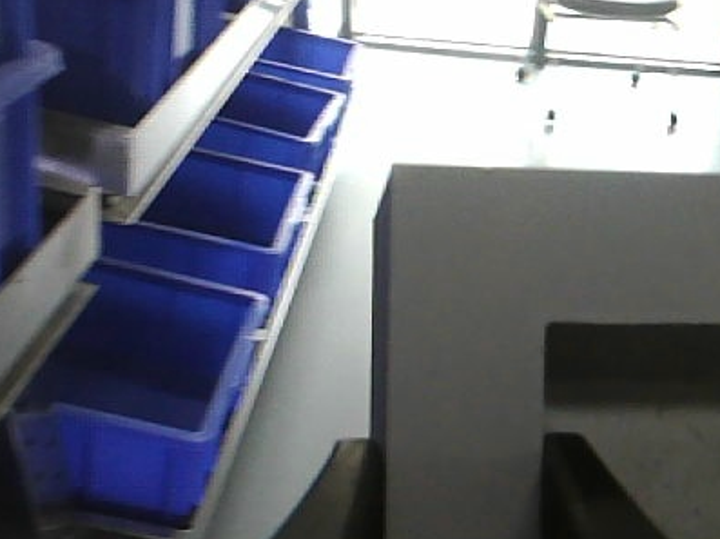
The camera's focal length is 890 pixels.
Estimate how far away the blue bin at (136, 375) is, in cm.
130.3
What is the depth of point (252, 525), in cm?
147.4
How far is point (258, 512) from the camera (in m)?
1.498
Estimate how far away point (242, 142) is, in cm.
191.6
